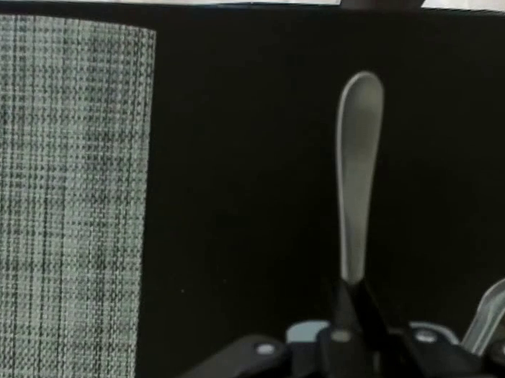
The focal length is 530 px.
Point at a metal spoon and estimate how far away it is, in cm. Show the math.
Location: (358, 163)
Edge pixels: (336, 175), (373, 179)
Size in pixels = √((373 − 336)² + (179 − 175)²) = 37 px
True size ≈ 1.3 cm
Depth = focal length × true size / size in pixels = 530 × 1.3 / 37 = 18.6 cm
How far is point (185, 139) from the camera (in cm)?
24.0
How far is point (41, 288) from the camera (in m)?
0.248
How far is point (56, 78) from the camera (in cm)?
23.9
